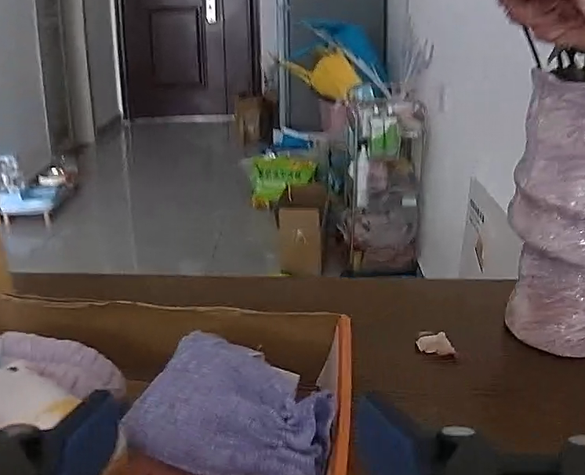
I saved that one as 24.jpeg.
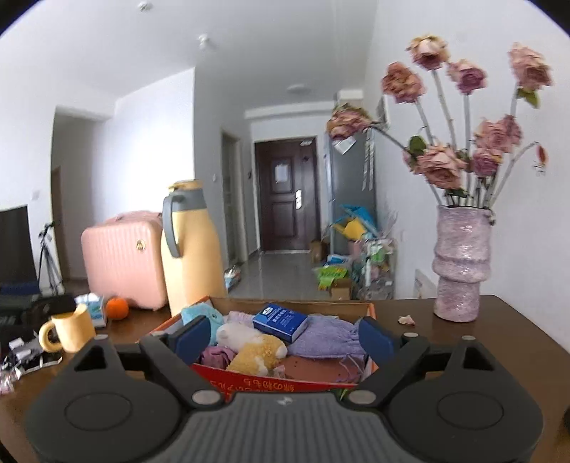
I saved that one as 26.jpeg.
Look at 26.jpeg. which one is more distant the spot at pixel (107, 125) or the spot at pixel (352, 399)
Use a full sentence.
Of the spot at pixel (107, 125) and the spot at pixel (352, 399), the camera is farther from the spot at pixel (107, 125).
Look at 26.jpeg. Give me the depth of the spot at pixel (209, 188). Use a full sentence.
The distance from the camera to the spot at pixel (209, 188) is 10 feet.
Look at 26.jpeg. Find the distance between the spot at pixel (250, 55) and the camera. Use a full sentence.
In camera coordinates, the spot at pixel (250, 55) has a depth of 7 feet.
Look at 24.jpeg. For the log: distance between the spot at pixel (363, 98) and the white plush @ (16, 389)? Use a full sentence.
The spot at pixel (363, 98) and the white plush @ (16, 389) sit about 7 feet from each other.
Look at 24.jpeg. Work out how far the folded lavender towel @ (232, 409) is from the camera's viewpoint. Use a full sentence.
The folded lavender towel @ (232, 409) sits 1 foot from the camera.
